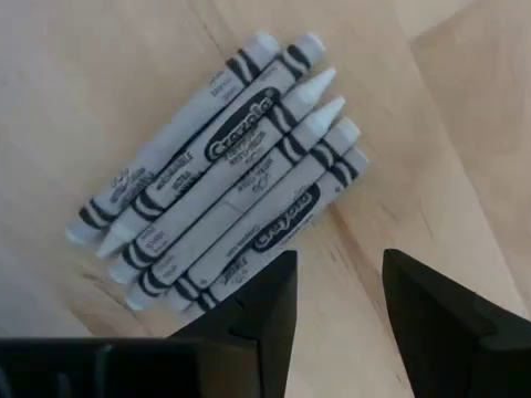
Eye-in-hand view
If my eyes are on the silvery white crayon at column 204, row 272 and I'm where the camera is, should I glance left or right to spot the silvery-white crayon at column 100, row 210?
left
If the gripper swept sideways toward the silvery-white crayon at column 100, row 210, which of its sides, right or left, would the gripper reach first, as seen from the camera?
right
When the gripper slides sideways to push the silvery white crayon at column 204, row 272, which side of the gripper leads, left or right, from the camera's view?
left
